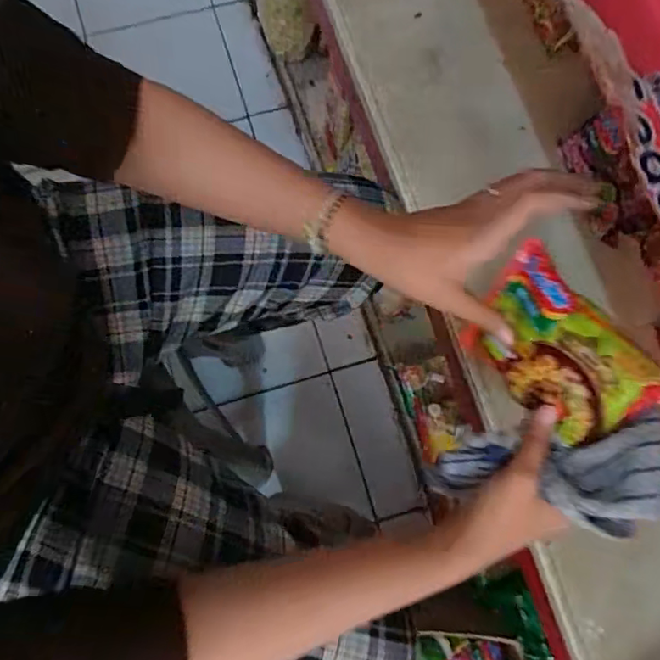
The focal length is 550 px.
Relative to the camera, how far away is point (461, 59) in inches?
28.15

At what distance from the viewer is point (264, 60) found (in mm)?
1331

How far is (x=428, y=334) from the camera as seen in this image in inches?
41.66

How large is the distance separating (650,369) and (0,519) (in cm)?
50.1

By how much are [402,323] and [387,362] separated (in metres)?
0.086

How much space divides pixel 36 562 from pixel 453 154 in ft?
2.131

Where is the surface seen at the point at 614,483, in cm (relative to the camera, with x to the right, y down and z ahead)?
(18.4, 10.0, 35.0)

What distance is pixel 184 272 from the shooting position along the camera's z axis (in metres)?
0.543

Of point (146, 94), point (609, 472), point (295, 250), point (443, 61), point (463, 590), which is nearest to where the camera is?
point (609, 472)

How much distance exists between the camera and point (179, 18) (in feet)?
4.658

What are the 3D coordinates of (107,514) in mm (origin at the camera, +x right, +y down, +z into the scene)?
(-193, 160, 465)

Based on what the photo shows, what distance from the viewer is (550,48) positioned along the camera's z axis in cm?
72.9

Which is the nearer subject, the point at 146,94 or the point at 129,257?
the point at 146,94

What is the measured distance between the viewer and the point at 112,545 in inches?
17.75

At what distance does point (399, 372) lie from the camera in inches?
39.60

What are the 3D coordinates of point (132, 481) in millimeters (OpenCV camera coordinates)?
(-177, 136, 484)

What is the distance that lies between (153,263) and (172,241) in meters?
0.028

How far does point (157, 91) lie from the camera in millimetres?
423

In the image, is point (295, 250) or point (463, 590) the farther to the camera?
point (463, 590)

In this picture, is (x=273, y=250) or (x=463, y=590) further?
(x=463, y=590)

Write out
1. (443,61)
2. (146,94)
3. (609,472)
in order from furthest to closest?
1. (443,61)
2. (146,94)
3. (609,472)

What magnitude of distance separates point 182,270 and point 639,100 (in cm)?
40.6

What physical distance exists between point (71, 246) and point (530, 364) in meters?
0.417
